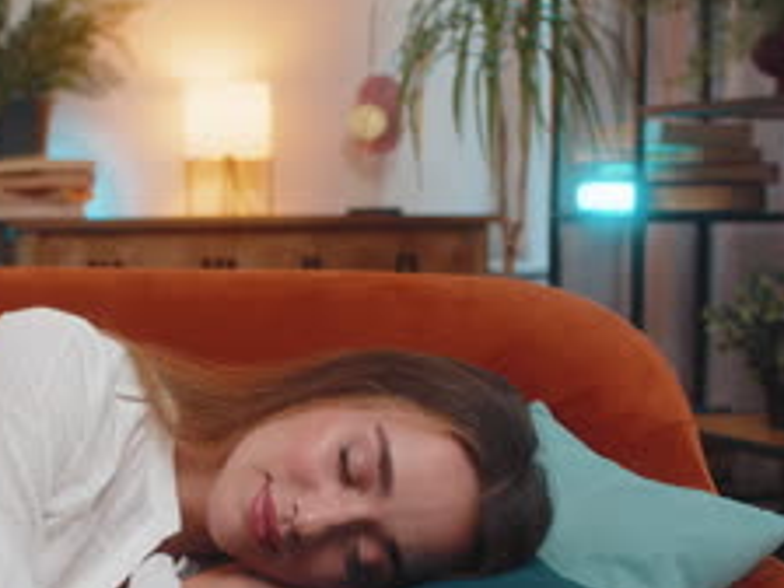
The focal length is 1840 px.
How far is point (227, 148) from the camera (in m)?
4.97
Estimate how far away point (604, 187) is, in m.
4.51
